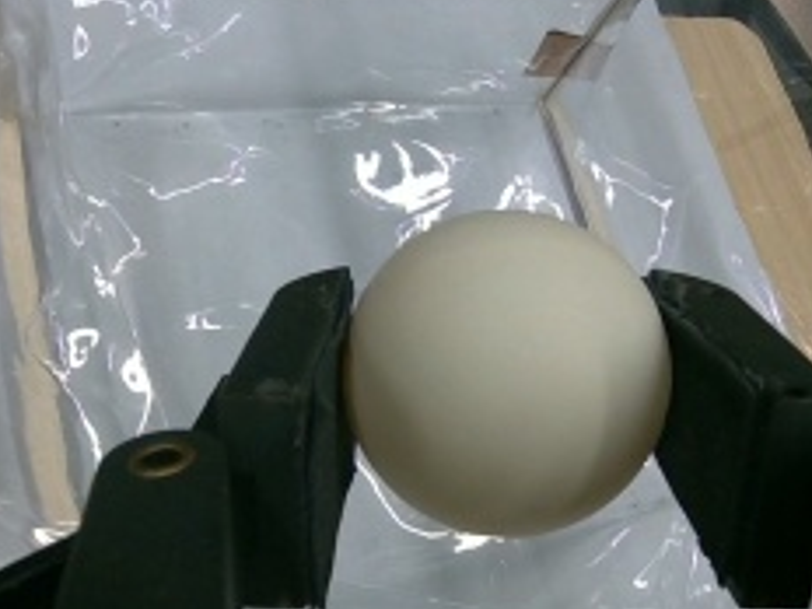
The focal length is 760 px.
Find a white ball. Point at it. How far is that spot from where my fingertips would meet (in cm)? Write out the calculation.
Where the fingertips would meet: at (496, 330), depth ≈ 11.2 cm
White ball: at (505, 358), depth ≈ 8.2 cm
Ahead = object depth - fingertip depth = 8.2 - 11.2 = -3.0 cm
Right of the fingertips ≈ -0.1 cm
Down from the fingertips ≈ 0.1 cm
Straight-line distance = sqrt(ahead^2 + right^2 + down^2) = sqrt((-3.0)^2 + (-0.1)^2 + 0.1^2) = 3.0 cm
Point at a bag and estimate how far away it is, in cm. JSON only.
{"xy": [57, 127], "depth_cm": 29.7}
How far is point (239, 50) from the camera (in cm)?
33.6
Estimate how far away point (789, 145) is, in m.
0.45
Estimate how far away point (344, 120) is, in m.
0.34
